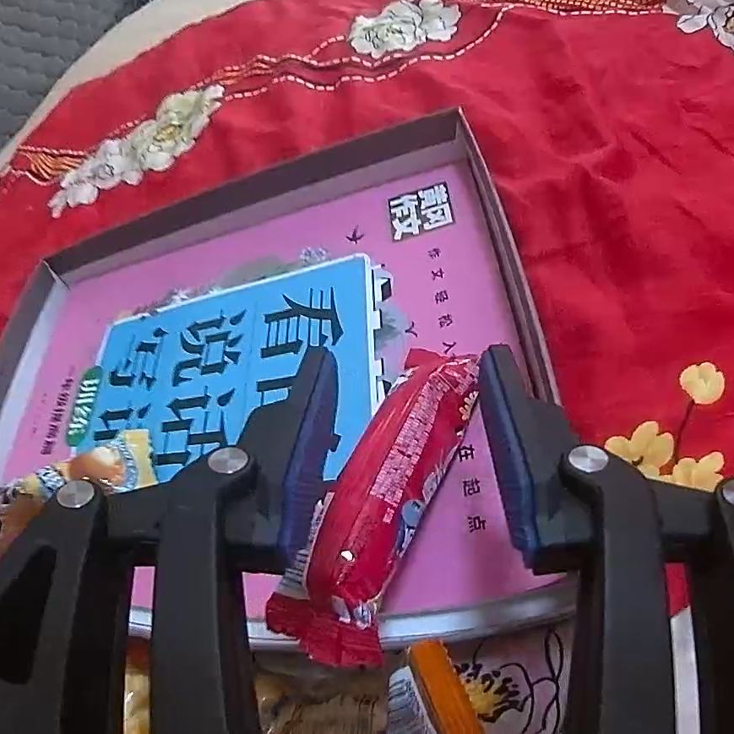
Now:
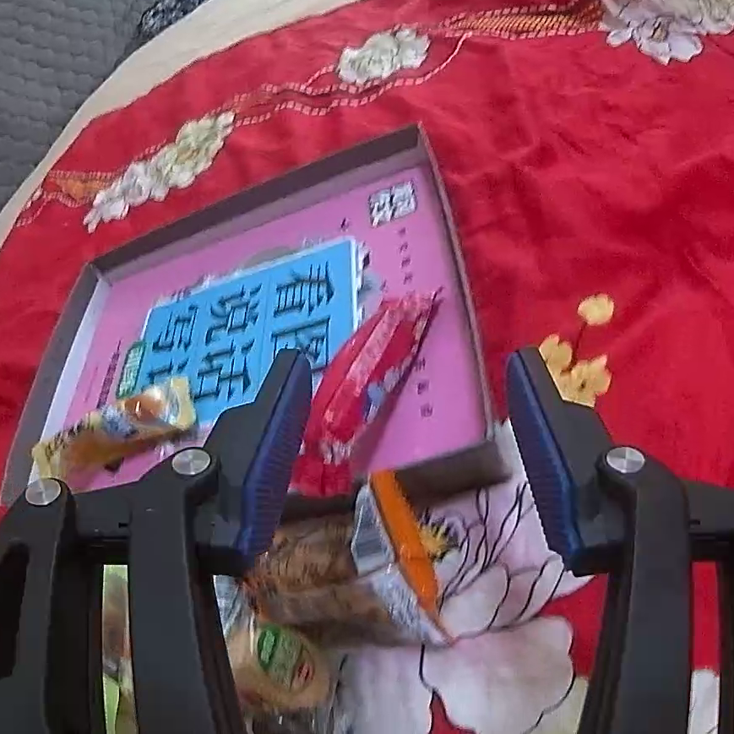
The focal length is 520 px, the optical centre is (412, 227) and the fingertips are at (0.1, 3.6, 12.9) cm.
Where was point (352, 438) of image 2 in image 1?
[380, 588]
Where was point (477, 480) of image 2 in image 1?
[548, 619]
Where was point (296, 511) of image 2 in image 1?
[304, 681]
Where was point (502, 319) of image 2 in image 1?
[580, 393]
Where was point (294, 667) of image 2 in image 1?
out of view
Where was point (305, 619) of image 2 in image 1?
out of view
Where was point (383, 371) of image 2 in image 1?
[422, 477]
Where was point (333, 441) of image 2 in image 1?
[354, 599]
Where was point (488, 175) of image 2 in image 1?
[550, 183]
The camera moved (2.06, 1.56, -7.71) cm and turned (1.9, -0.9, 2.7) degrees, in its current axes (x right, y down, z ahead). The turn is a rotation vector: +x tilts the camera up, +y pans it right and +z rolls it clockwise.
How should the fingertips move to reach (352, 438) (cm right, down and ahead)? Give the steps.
Same point in image 1: (380, 588)
Lens distortion: too large to triangulate
Depth: about 18.2 cm
Right of the camera: about -2.2 cm
Down from the camera: about 7.9 cm
Offset = (right, down, depth) - fingertips = (-2.2, 7.9, 18.2) - (0.1, 3.6, 12.9) = (-2.3, 4.3, 5.3) cm
Between the fingers? no
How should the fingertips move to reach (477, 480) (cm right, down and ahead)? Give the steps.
Same point in image 1: (548, 619)
Lens distortion: too large to triangulate
Depth: about 18.2 cm
Right of the camera: about 2.5 cm
Down from the camera: about 9.7 cm
Offset = (right, down, depth) - fingertips = (2.5, 9.7, 18.2) - (0.1, 3.6, 12.9) = (2.4, 6.1, 5.3) cm
Between the fingers? no
